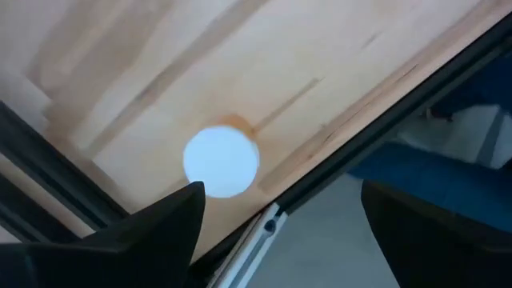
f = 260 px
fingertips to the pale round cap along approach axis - 4cm
